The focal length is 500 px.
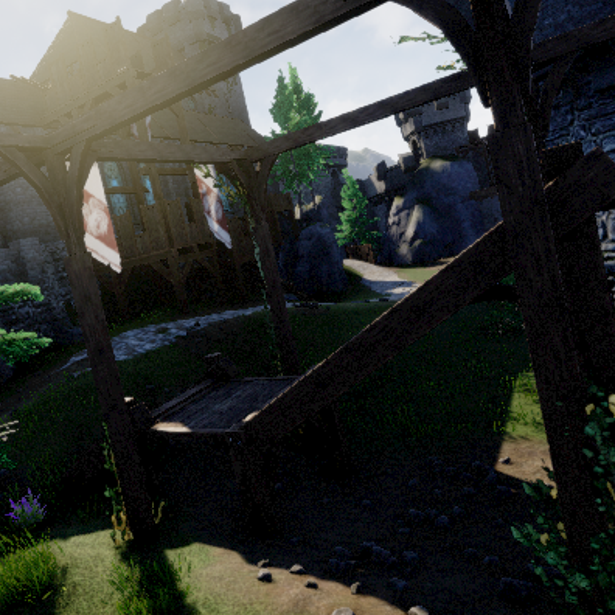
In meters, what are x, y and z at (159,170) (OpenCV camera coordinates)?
(-6.83, -6.33, 21.61)

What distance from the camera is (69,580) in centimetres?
700

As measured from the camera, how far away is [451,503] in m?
9.64

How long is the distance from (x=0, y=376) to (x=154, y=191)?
990cm

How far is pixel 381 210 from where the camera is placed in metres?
65.7

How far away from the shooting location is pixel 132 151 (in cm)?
853

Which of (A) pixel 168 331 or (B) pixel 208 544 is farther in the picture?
(A) pixel 168 331

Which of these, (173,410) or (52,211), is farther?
(173,410)

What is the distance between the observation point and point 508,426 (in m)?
12.8

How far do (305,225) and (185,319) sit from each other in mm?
24115

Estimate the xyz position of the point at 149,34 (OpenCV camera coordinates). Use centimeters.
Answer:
(-1501, -2595, 4395)

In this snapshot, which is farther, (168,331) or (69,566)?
(168,331)

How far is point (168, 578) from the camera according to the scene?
6281 mm

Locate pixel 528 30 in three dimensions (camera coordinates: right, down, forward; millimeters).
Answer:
(1818, -2344, 4349)

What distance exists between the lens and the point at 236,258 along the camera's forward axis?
84.0 feet

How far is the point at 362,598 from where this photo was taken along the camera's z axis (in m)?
6.05

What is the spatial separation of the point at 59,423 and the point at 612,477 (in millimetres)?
12334

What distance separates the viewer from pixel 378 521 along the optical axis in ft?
30.0

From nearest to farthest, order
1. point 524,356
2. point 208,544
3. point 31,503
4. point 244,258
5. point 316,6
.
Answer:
point 316,6 < point 208,544 < point 31,503 < point 524,356 < point 244,258

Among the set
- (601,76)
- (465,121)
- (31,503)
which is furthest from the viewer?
(465,121)

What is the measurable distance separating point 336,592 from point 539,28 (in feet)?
42.6

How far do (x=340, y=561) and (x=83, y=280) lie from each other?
18.0 feet

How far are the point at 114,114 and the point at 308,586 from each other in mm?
6511
